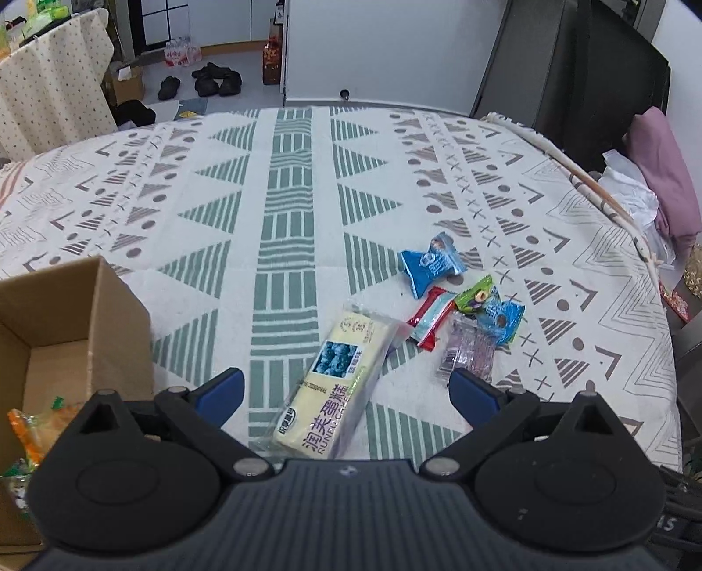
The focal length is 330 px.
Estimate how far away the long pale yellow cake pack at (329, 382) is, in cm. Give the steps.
Real size ≈ 4.5 cm
Endpoints: (307, 372), (368, 400)
Size in pixels = √((368 - 307)² + (400 - 372)²) = 67 px
Depth = focal length × real size / size in pixels = 330 × 4.5 / 67 = 22.2 cm
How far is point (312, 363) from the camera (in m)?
0.240
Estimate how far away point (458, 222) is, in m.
0.342
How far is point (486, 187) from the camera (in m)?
0.386
